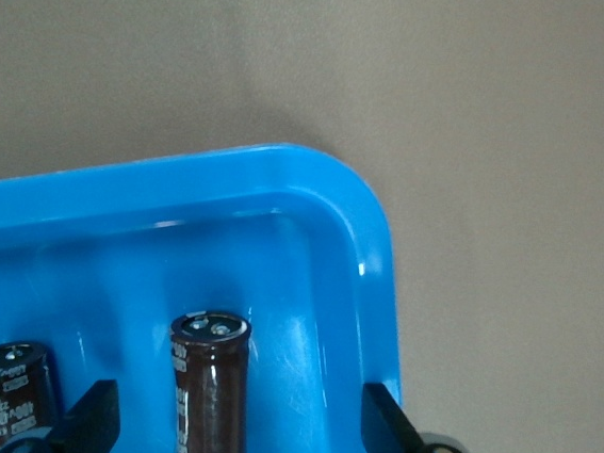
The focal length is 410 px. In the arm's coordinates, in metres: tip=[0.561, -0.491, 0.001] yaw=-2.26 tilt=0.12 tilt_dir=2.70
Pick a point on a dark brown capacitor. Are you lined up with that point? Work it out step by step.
Dark brown capacitor: at (211, 415)
Where the gripper would land: (240, 403)
Offset right in the image ≈ -0.009 m
Offset up in the image ≈ 0.011 m, after correcting for the viewing angle (in raw pixels, the point is below the landing spot)
Image right, in the arm's axes = (cos(yaw), sin(yaw)) = (cos(-2.26), sin(-2.26)) = (-0.636, -0.772)
Image up, in the arm's axes = (-sin(yaw), cos(yaw)) = (0.772, -0.636)
Move = offset right · image right + offset up · image up = -0.009 · (-0.636, -0.772) + 0.011 · (0.772, -0.636) = (0.014, 0.000) m
New position = tip + move = (0.561, -0.491) + (0.014, 0.000) = (0.575, -0.491) m
Distance to move = √(0.014² + 0.000²) = 0.014 m
Lined up (within 0.02 m)? 0.014 < 0.02, so yes
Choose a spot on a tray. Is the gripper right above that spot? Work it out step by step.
Tray: at (348, 200)
Where the gripper would land: (240, 403)
Offset right in the image ≈ 0.036 m
Offset up in the image ≈ 0.083 m
Image right, in the arm's axes = (cos(yaw), sin(yaw)) = (cos(-2.26), sin(-2.26)) = (-0.636, -0.772)
Image up, in the arm's axes = (-sin(yaw), cos(yaw)) = (0.772, -0.636)
Move = offset right · image right + offset up · image up = 0.036 · (-0.636, -0.772) + 0.083 · (0.772, -0.636) = (0.041, -0.081) m
New position = tip + move = (0.561, -0.491) + (0.041, -0.081) = (0.602, -0.572) m
Distance to move = √(0.041² + (-0.081)²) = 0.091 m
Lined up (within 0.02 m)? 0.091 ≥ 0.02, so no
